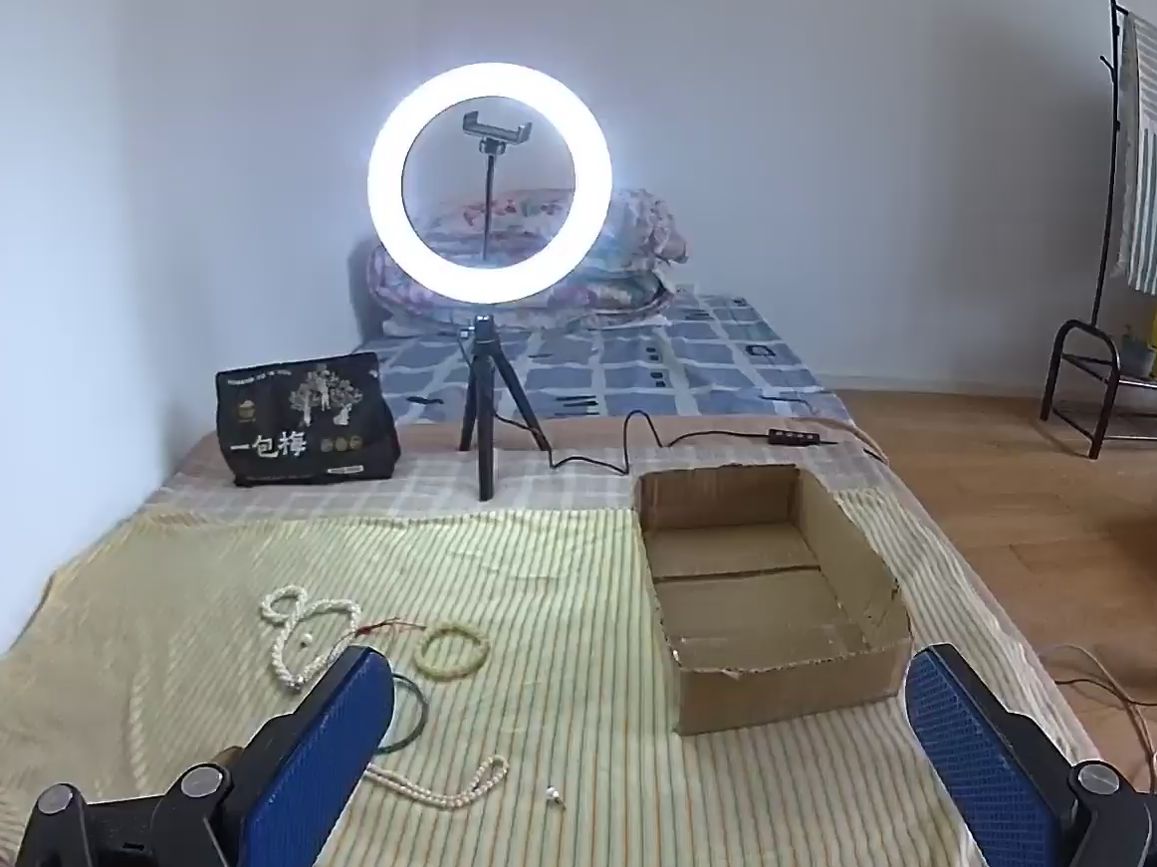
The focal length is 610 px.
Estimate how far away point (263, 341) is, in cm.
93.0
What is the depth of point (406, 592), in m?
0.502
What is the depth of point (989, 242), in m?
1.782
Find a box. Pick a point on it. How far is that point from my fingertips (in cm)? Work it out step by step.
Where the fingertips would meet: at (655, 641), depth ≈ 12.9 cm
Box: at (781, 611), depth ≈ 48.3 cm
Forward = object depth - fingertip depth = 48.3 - 12.9 = 35.4 cm
Right of the fingertips ≈ 10.6 cm
Down from the fingertips ≈ 7.7 cm
Distance = √(forward² + right² + down²) = √(35.4² + 10.6² + 7.7²) = 37.7 cm
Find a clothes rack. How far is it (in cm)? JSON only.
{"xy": [1118, 378], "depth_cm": 142.9}
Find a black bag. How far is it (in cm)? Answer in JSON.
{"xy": [294, 423], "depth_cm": 65.8}
